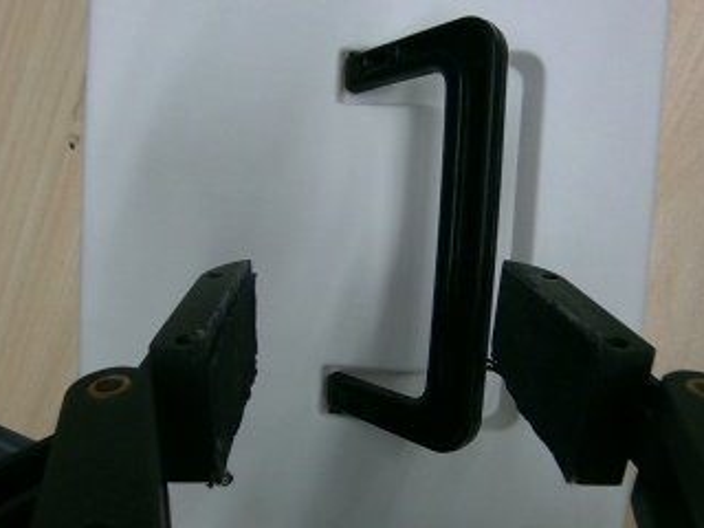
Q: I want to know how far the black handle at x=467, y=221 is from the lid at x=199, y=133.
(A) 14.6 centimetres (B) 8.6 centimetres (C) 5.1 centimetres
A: (B)
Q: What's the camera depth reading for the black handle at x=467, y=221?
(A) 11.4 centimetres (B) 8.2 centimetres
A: (A)
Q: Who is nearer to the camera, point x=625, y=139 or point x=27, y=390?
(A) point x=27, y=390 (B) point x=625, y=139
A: (B)
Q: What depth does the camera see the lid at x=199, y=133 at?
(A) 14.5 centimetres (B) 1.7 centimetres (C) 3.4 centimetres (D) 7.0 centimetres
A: (A)
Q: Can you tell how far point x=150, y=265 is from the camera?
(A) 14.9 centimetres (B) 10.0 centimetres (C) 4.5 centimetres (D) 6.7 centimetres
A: (A)
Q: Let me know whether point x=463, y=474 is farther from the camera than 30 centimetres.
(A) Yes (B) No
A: (B)
